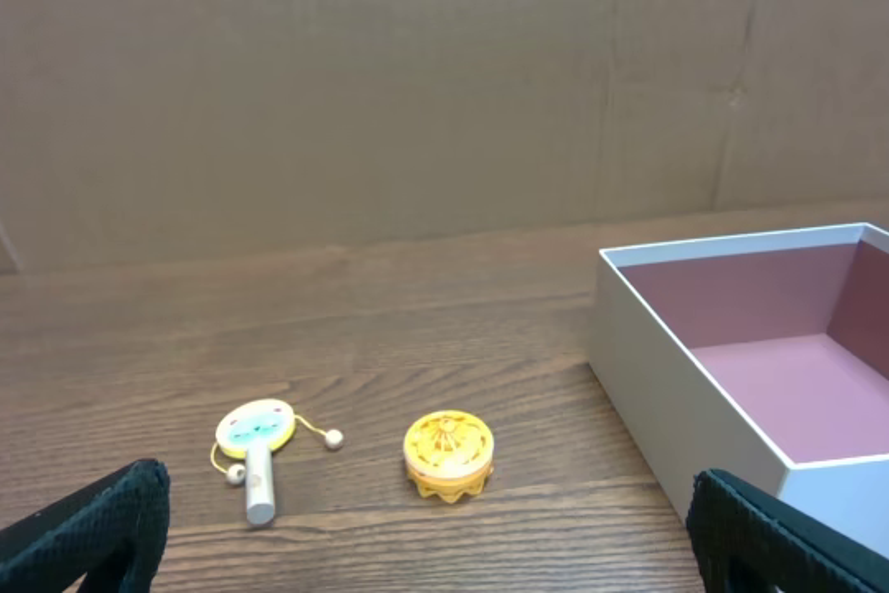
Measure the sideways offset of the round yellow toy at (448, 445) from the jaws. Tell me briefly.
That's 1.0 cm to the right.
